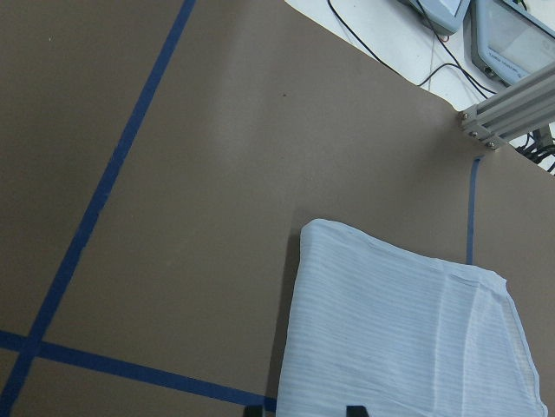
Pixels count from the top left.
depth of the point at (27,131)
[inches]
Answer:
About 11.6 inches.
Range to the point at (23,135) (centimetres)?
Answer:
About 29.4 centimetres.
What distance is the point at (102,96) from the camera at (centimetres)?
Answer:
About 32.8 centimetres.
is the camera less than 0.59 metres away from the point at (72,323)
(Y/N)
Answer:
Y.
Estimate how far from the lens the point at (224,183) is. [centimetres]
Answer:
About 35.8 centimetres.
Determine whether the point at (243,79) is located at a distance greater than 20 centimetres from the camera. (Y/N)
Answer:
Y.
